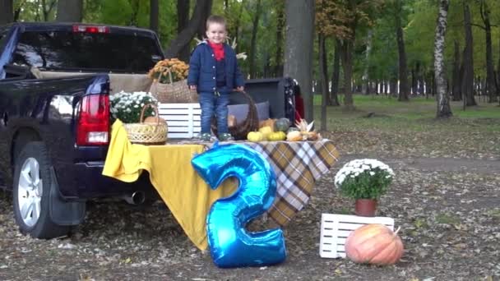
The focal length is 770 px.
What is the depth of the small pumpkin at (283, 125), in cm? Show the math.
Endpoints: (274, 124), (291, 124)
Real size ~ 14.9 cm
Size in pixels = 291 - 274 = 17 px
Distance from the camera = focal length * real size / size in pixels = 770 * 14.9 / 17 = 674.9 cm
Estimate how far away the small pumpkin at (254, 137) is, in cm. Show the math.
Endpoints: (246, 136), (263, 136)
Real size ~ 14.6 cm
Size in pixels = 263 - 246 = 17 px
Distance from the camera = focal length * real size / size in pixels = 770 * 14.6 / 17 = 661.3 cm
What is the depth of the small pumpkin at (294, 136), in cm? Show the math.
Endpoints: (286, 135), (302, 135)
Real size ~ 13.7 cm
Size in pixels = 302 - 286 = 16 px
Distance from the camera = focal length * real size / size in pixels = 770 * 13.7 / 16 = 659.3 cm
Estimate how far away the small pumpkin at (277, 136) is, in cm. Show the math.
Endpoints: (267, 136), (286, 135)
Real size ~ 16.7 cm
Size in pixels = sqrt((286 - 267)**2 + (136 - 135)**2) = 19 px
Distance from the camera = focal length * real size / size in pixels = 770 * 16.7 / 19 = 676.8 cm
